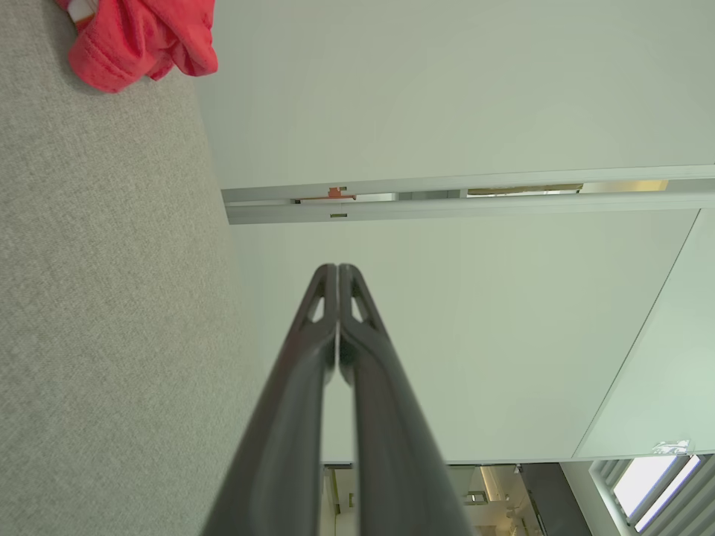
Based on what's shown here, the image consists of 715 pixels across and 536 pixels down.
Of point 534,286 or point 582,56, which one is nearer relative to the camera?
point 582,56

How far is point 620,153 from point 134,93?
2.703 ft

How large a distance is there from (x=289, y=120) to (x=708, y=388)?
4.863ft

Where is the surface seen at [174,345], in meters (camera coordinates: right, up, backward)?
(-0.142, -0.060, -0.274)

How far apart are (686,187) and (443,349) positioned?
630 millimetres

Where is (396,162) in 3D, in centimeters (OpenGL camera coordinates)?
(7.7, 20.7, -71.0)

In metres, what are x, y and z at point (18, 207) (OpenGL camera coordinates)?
(-0.149, 0.026, -0.143)

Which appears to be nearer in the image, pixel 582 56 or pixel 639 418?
pixel 582 56

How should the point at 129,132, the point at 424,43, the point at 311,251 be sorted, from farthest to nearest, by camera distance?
the point at 311,251 → the point at 424,43 → the point at 129,132

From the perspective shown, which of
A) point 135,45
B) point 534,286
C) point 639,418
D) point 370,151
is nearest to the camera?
point 135,45

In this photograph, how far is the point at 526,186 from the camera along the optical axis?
761 millimetres

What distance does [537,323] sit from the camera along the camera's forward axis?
97.8cm

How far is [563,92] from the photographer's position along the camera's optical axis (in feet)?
2.136

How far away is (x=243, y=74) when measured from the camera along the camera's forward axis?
607 mm

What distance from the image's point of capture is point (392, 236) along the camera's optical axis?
799mm

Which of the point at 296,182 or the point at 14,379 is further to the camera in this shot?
the point at 296,182

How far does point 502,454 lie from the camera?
1.319m

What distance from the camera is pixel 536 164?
2.378 ft

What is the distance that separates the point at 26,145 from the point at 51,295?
71 millimetres

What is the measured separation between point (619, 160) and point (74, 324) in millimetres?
888

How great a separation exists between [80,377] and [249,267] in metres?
0.653

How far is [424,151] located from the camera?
70.1 cm

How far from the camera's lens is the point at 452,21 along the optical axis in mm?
583
